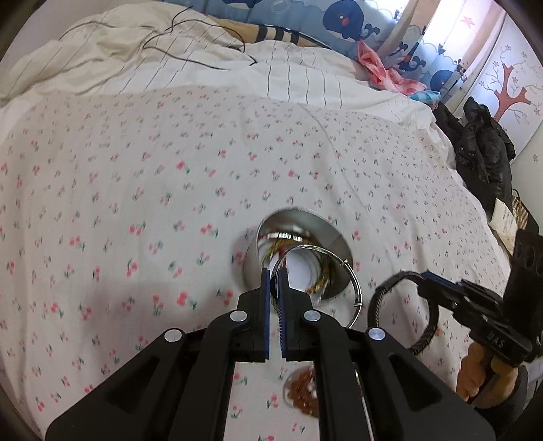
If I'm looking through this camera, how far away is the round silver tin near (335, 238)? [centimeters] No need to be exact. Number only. 21
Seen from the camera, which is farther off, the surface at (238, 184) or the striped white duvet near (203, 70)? striped white duvet near (203, 70)
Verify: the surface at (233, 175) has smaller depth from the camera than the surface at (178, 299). No.
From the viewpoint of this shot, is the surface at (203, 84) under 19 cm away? No.
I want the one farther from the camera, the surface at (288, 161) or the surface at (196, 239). surface at (288, 161)
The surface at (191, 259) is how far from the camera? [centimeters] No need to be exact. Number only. 19
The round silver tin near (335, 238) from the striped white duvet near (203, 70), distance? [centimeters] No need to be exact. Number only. 49
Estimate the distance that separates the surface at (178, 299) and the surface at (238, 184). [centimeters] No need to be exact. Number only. 16
